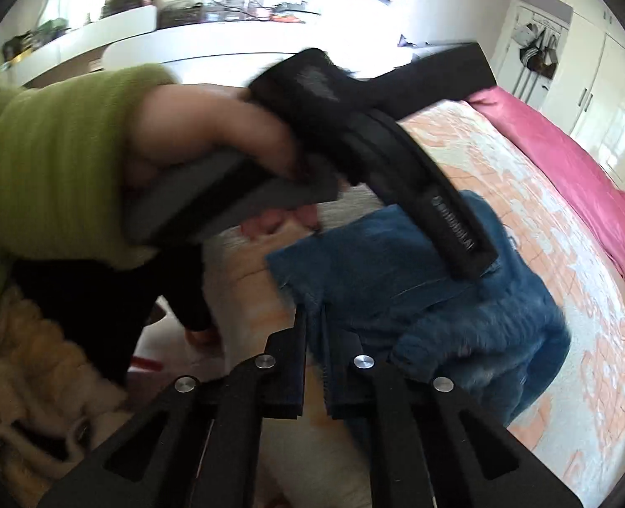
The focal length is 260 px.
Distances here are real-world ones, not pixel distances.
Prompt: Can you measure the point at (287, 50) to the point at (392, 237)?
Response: 55.6 inches

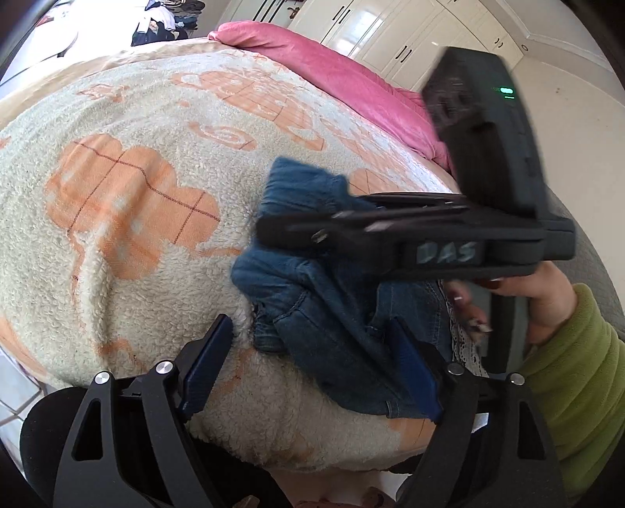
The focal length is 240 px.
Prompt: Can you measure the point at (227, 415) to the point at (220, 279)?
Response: 2.7 inches

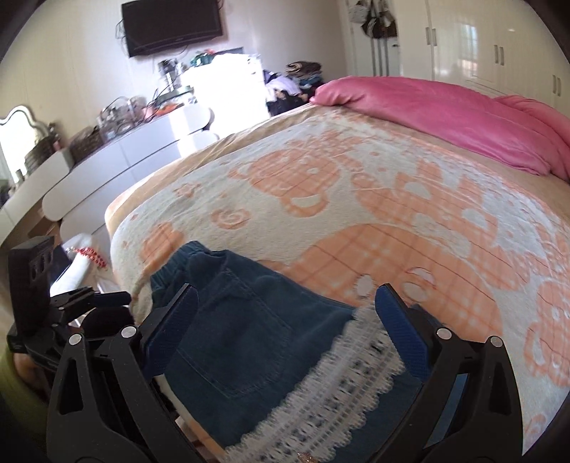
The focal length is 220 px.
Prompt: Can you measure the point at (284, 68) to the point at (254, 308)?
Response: 96.5 inches

